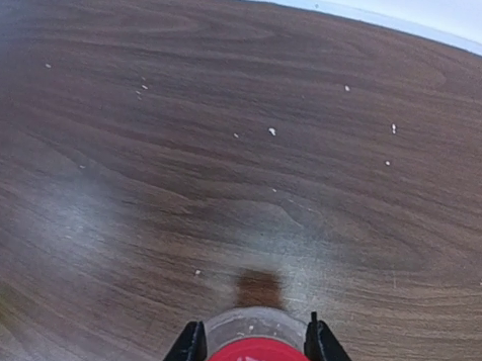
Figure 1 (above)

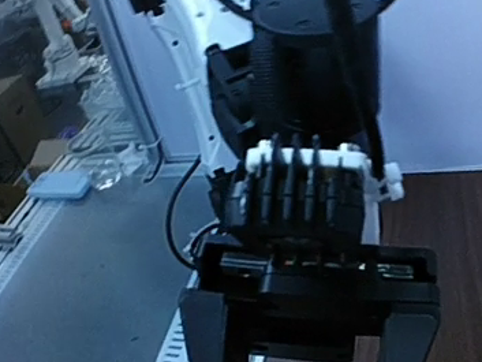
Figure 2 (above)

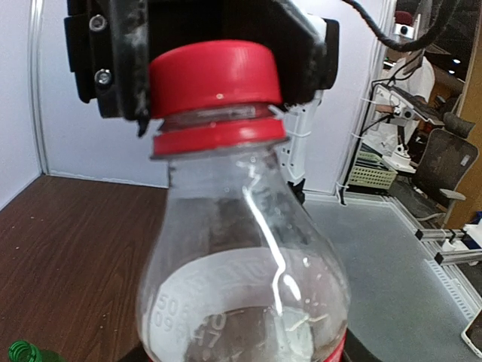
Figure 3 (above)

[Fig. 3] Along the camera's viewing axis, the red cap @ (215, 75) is 2 inches out.
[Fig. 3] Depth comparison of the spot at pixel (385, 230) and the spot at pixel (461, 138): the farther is the spot at pixel (461, 138).
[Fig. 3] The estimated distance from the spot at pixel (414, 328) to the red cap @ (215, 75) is 22 inches.
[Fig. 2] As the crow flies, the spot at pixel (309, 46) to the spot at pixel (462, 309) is 16 inches.
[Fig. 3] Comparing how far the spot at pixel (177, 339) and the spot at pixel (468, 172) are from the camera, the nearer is the spot at pixel (177, 339).
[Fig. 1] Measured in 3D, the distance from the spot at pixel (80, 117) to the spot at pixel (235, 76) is 6 inches.
